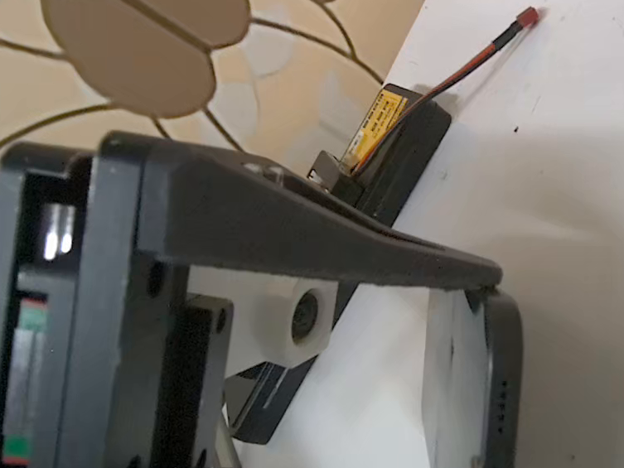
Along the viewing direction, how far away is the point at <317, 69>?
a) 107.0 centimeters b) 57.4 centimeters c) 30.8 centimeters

b

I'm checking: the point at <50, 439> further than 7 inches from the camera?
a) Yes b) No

b

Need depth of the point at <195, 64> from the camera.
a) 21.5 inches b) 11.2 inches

a

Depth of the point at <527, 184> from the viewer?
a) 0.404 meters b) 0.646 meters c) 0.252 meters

c

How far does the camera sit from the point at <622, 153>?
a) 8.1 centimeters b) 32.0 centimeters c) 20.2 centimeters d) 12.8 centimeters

c

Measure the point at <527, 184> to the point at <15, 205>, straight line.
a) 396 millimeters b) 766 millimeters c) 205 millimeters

c

